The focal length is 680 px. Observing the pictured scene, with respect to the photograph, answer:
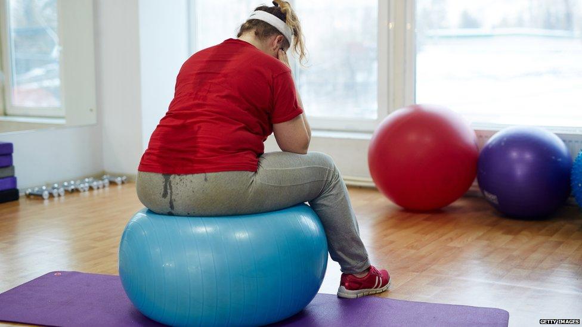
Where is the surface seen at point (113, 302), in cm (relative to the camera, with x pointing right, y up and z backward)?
(-63, -49, -241)

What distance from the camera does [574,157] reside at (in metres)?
3.97

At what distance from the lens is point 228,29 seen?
5551 millimetres

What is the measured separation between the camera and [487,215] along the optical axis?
12.7ft

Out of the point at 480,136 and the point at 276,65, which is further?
the point at 480,136

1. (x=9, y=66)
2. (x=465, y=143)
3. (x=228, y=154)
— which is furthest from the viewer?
(x=9, y=66)

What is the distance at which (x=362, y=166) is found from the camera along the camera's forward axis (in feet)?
15.8

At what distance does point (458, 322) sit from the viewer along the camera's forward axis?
7.22 feet

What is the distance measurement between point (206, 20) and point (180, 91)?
3.52 meters

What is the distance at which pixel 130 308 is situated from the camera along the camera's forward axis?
7.72 ft

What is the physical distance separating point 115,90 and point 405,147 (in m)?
2.48

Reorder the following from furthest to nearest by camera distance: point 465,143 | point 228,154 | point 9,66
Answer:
point 9,66 → point 465,143 → point 228,154

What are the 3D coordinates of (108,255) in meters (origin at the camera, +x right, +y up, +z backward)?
(-0.84, -0.42, -3.13)

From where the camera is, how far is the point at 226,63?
2184 millimetres

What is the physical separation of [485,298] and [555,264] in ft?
1.97

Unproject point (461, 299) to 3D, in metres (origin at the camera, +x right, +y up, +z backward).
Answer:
(0.62, -0.49, -2.47)

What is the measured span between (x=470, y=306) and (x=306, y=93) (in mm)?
3085

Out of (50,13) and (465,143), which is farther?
(50,13)

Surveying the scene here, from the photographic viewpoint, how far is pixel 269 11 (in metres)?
2.31

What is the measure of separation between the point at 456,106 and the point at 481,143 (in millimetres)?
420

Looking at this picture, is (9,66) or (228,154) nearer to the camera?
(228,154)

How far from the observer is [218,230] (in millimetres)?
2061

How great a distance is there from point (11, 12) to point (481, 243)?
343cm
